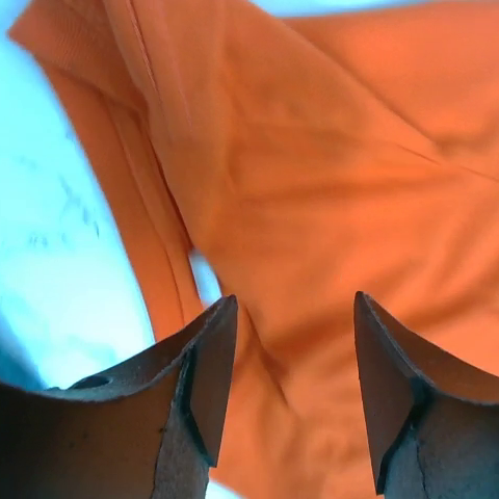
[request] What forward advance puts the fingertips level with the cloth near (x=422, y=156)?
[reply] 8.0cm
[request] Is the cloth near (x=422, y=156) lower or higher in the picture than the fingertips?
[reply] Higher
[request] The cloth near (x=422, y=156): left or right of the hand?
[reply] Right
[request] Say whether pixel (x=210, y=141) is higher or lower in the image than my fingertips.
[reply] Higher
